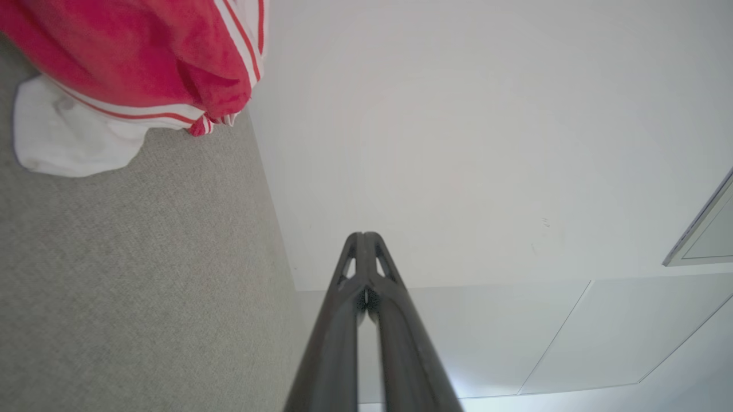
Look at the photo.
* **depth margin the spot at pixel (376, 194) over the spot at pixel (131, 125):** 505 millimeters
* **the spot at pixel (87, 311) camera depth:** 142 millimeters
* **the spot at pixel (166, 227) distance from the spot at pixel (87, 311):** 71 millimeters
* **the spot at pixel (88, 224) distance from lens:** 145 millimeters
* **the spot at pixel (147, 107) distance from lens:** 140 millimeters
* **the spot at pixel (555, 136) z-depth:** 540 millimeters
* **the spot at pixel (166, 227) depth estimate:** 201 millimeters
